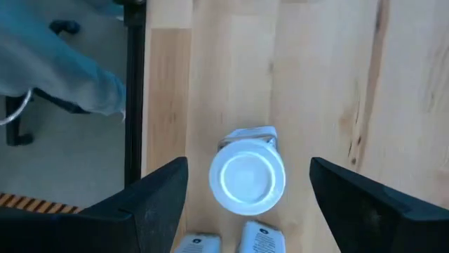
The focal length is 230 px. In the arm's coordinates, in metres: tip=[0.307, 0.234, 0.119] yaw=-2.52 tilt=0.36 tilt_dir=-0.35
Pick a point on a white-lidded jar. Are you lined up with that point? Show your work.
White-lidded jar: pixel (247, 179)
Going straight down, the gripper lands at: (254, 157)
Offset right in the picture ≈ -0.004 m
Offset up in the picture ≈ -0.013 m
Picture right, in the arm's axes = (cos(yaw), sin(yaw)) = (cos(-2.52), sin(-2.52)) = (-0.813, -0.582)
Picture up, in the arm's axes = (-sin(yaw), cos(yaw)) = (0.582, -0.813)
Move = offset right × picture right + offset up × picture up = -0.004 × (-0.813, -0.582) + (-0.013) × (0.582, -0.813) = (-0.004, 0.013) m
Target = tip + move = (0.307, 0.234) + (-0.004, 0.013) = (0.303, 0.247) m
Length of the move = √((-0.004)² + 0.013²) = 0.014 m
Lined up (within 0.02 m)? 0.014 < 0.02, so yes
